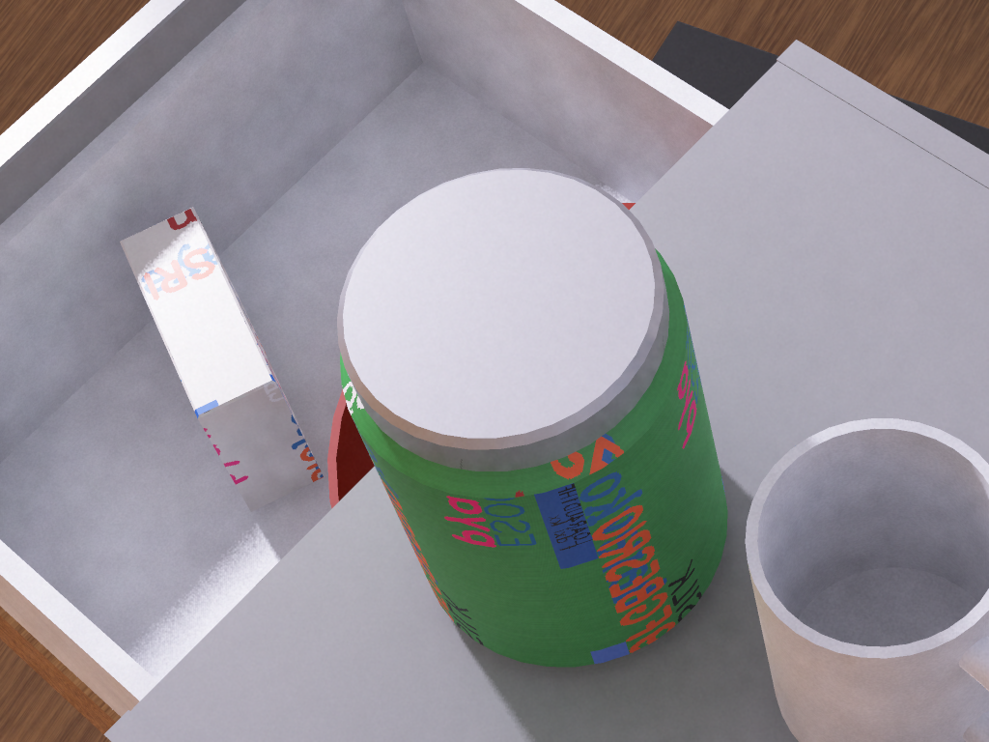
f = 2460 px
Order the jar located at x=536, y=413 and the box located at x=220, y=359 by distance to the camera: which is closest? Answer: The jar
Order point x=507, y=644 and point x=134, y=0 by distance to the camera: which is closest? Answer: Point x=507, y=644
Order point x=409, y=528 and point x=426, y=111 by distance to the camera: which is closest? Answer: Point x=409, y=528
Order point x=500, y=483 and point x=580, y=66 by distance to the camera: which is closest? Answer: Point x=500, y=483
Depth of point x=62, y=358 from the viewer? Roughly is fine. Answer: 0.90 meters
how far between the box located at x=220, y=359 and the jar located at x=536, y=413
Roughly is fine. Answer: 0.27 meters
